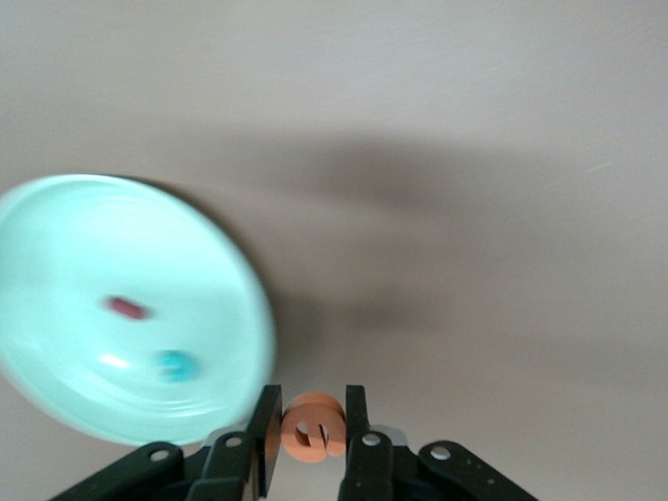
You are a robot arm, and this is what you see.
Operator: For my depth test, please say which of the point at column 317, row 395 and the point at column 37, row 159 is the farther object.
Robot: As for the point at column 317, row 395 and the point at column 37, row 159, the farther away is the point at column 37, row 159.
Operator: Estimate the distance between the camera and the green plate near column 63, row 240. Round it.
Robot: Looking through the camera, the green plate near column 63, row 240 is about 0.26 metres away.
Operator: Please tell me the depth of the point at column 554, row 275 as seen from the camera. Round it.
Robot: Seen from the camera, the point at column 554, row 275 lies at a depth of 0.25 metres.
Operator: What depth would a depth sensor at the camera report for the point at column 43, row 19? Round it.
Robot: The point at column 43, row 19 sits 0.22 metres from the camera.
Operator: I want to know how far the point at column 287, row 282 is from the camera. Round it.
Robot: Relative to the camera, the point at column 287, row 282 sits at a depth of 0.27 metres.
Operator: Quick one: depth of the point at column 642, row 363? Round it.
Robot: The distance from the camera to the point at column 642, row 363 is 0.26 metres.
